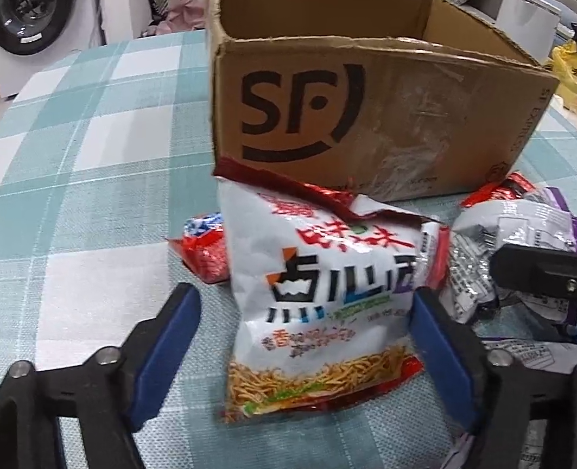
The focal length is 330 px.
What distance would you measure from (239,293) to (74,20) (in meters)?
1.748

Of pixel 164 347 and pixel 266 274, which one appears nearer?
pixel 164 347

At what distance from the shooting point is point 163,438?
0.142m

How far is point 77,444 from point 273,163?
20.3cm

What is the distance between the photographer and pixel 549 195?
18.6cm

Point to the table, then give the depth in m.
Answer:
[40, 185], 0.239 m

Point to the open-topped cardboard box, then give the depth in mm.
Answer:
(366, 115), 176 mm

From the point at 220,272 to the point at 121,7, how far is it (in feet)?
5.500

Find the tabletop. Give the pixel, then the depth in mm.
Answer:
(40, 213), 221 mm

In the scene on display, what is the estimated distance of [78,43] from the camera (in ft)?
3.981

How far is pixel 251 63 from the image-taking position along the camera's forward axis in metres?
0.138

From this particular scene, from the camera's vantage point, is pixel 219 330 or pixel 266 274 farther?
pixel 219 330

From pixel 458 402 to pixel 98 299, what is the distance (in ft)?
0.655

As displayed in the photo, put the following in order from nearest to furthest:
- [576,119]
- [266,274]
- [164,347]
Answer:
[164,347] < [266,274] < [576,119]

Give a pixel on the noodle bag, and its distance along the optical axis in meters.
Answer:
(323, 294), 0.119 meters

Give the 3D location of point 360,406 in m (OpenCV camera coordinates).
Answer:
(0.037, 0.094, 0.160)

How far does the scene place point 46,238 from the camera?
0.208m

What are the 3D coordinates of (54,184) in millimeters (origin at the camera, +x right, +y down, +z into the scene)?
(-207, -38, 240)

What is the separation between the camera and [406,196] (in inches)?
9.79

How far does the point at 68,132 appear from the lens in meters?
0.287

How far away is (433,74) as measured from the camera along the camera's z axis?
15.9 cm
